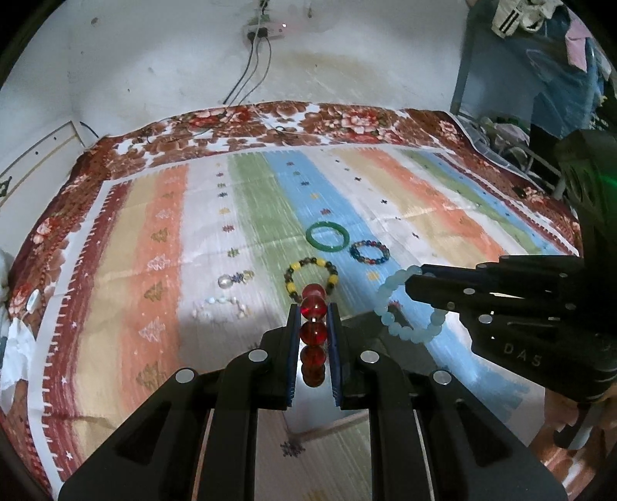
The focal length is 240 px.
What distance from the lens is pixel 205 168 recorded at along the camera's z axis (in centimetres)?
57.5

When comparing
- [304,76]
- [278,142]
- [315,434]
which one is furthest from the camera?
[304,76]

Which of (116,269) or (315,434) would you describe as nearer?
(315,434)

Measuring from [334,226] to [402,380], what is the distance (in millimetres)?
383

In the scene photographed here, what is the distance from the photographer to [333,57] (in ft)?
2.729

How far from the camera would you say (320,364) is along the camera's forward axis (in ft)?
0.338

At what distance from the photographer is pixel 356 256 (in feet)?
1.251

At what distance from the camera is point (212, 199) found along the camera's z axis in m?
0.468

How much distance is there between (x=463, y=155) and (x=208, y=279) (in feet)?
3.992

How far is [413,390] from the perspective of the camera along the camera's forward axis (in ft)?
0.200

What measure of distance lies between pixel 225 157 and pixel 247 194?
0.790ft

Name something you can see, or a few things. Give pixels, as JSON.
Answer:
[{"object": "open ring", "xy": [401, 308]}, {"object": "red bead bracelet", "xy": [313, 331]}]

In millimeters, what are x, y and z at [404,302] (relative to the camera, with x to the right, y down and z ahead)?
(131, 69, 316)

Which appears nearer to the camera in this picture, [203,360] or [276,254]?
[203,360]

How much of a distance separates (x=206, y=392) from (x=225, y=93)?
1.148 meters

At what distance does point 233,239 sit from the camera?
0.388 m

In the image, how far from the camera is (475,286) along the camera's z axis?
112mm

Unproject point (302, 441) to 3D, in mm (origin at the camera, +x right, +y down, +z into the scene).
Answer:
(-10, 183, 178)
